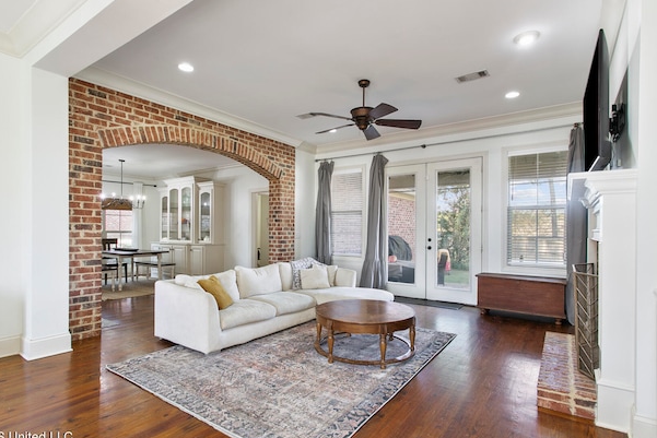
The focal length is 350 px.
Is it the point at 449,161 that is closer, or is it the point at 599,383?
the point at 599,383

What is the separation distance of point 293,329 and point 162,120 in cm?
304

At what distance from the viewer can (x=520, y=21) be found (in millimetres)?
2826

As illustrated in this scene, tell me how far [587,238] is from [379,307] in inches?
112

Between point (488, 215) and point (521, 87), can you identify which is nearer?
point (521, 87)

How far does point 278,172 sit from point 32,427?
4.67 m

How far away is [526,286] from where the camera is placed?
4.67 m

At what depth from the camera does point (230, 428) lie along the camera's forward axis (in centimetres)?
208

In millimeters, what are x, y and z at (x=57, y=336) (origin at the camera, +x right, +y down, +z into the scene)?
(-2550, 1111, 3264)

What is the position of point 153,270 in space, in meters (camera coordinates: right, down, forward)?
(-4.68, 1.38, 9.33)

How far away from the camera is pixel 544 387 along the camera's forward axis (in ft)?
7.99

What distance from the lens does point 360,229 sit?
6596 mm

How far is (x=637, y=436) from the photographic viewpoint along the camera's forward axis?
6.39 feet

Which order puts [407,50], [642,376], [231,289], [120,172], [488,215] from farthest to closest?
[120,172] > [488,215] > [231,289] > [407,50] > [642,376]

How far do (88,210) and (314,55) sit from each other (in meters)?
2.80

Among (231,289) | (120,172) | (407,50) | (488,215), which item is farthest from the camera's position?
(120,172)

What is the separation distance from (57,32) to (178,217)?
653 centimetres

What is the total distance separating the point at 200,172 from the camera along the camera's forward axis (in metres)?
9.14

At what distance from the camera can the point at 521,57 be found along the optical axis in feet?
11.2

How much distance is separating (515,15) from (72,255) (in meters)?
4.53

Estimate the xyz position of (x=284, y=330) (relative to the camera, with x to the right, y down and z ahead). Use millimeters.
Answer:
(-510, 1303, 4074)

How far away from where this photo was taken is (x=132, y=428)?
2.08 metres

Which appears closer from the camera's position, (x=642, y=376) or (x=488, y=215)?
(x=642, y=376)
